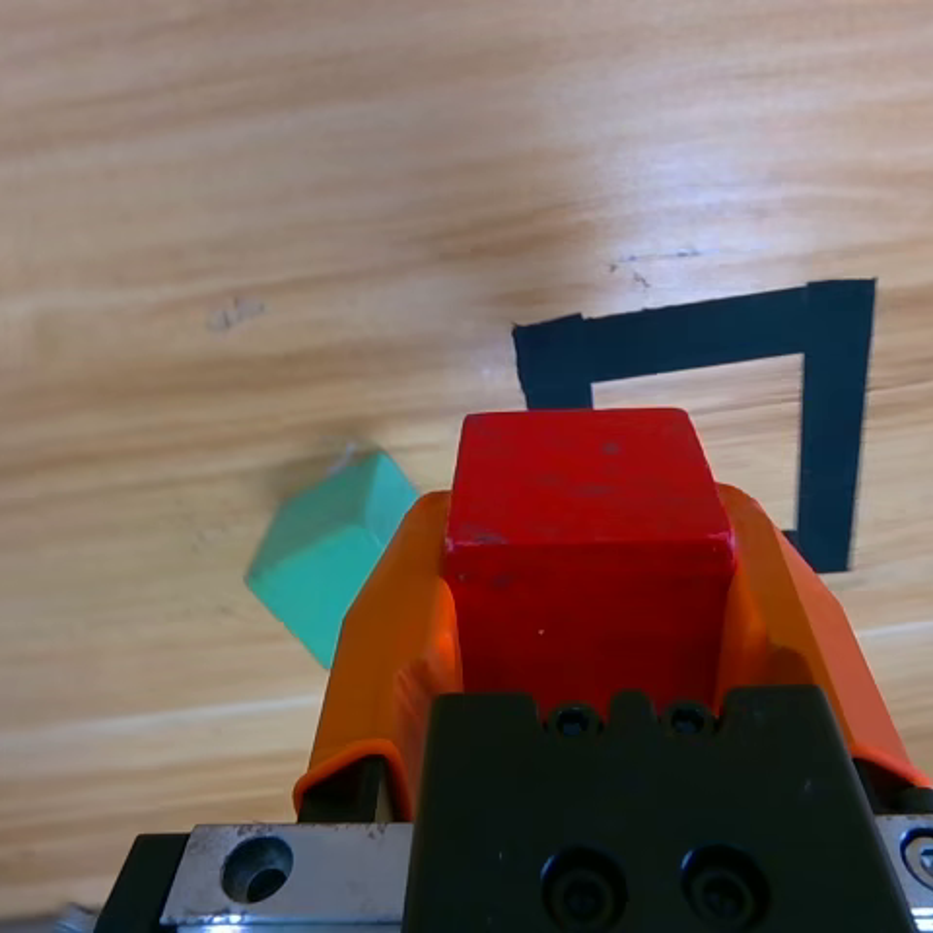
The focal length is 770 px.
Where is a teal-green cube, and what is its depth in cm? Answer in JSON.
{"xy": [327, 535], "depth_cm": 20.2}
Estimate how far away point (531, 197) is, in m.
0.199
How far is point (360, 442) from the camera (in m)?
0.233
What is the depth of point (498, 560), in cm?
10.7
